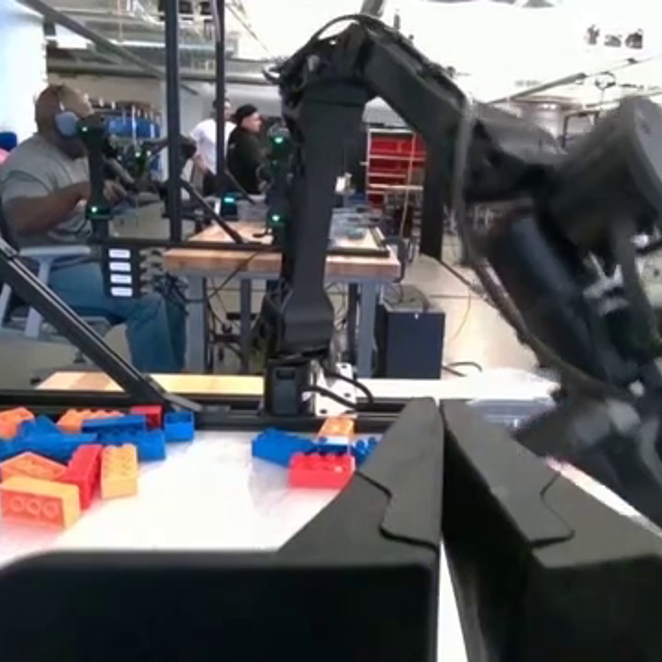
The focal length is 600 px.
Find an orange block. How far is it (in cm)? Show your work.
Location: (35, 502)
Opposite edges: (35, 525), (41, 480)
Size in the image = sqrt((41 - 35)^2 + (525 - 480)^2) = 45 px
Real size: about 4.0 cm
Distance = focal length * real size / size in the image = 600 * 4.0 / 45 = 53.3 cm
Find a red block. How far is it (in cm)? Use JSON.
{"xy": [81, 475], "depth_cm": 53.8}
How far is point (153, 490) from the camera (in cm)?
56.9
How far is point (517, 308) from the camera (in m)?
0.383
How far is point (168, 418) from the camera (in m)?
0.678
